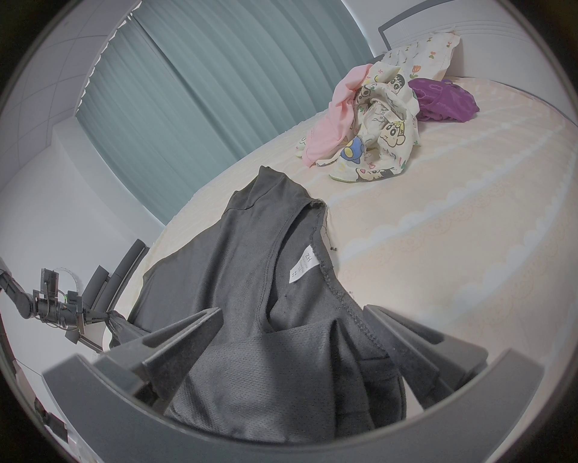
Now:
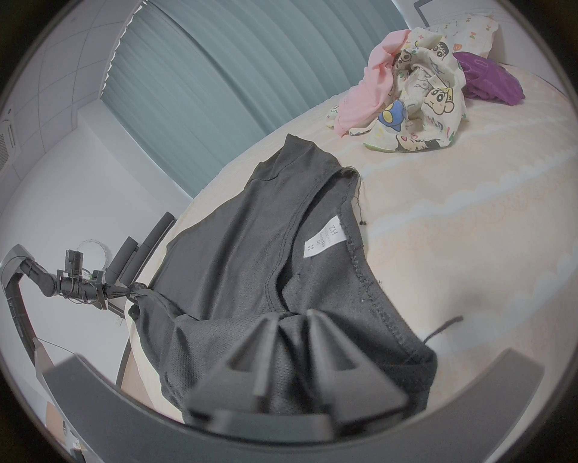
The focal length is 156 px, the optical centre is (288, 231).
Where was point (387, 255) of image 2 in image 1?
[353, 272]
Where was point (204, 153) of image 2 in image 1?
[175, 178]
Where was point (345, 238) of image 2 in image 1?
[318, 262]
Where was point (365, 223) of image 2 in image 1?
[335, 249]
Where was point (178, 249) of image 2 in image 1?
[156, 280]
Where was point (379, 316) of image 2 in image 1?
[352, 319]
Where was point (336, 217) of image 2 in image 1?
[309, 246]
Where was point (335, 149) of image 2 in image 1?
[304, 180]
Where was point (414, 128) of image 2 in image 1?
[372, 158]
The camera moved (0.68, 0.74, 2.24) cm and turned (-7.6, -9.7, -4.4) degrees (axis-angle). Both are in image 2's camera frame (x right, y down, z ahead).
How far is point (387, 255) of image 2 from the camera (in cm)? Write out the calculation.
Match in image 1: (353, 272)
Lens distortion: too large to triangulate
Depth ≈ 8.7 cm
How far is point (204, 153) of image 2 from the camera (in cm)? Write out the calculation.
Match in image 1: (175, 178)
Lens distortion: too large to triangulate
Depth ≈ 172.3 cm
